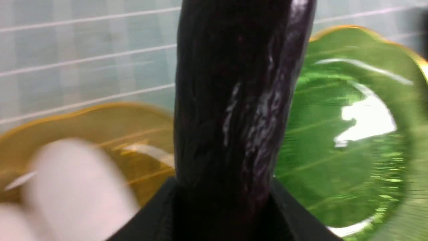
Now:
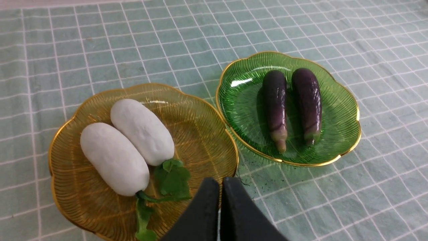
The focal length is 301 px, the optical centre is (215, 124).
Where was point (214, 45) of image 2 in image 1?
out of view
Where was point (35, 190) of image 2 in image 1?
out of view
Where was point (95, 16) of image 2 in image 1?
out of view
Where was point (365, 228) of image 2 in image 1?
out of view
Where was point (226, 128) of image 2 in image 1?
hidden
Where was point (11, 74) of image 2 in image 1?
out of view
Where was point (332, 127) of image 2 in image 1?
[407, 169]
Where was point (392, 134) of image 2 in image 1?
out of view
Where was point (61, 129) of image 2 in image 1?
out of view
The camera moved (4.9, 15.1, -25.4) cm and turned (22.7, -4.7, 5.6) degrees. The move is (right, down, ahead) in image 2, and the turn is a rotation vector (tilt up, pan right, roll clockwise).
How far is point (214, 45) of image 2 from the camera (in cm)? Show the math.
Match in image 1: out of view, so can't triangulate
Estimated depth ≈ 63.4 cm
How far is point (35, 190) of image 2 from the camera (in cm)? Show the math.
Match in image 1: out of view, so can't triangulate
Estimated depth ≈ 39.8 cm
